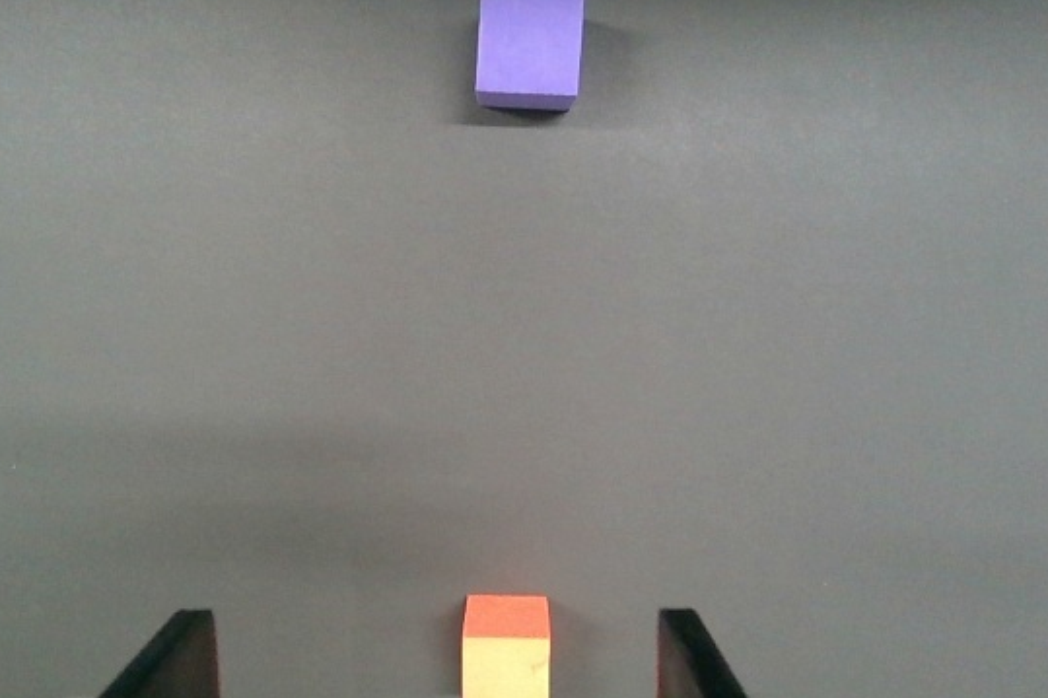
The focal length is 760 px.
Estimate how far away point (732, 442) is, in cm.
53.7
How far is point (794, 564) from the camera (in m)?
0.551
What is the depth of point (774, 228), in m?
0.508
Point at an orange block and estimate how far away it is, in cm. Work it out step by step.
Position in the image: (506, 660)
Opposite edges: (461, 658), (551, 658)
Apparent span = 551 - 461 = 90 px
True span ~ 6.1 cm
Distance from the camera = focal length * true span / apparent span = 760 * 6.1 / 90 = 51.5 cm
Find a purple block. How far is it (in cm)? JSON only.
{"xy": [529, 47], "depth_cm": 44.0}
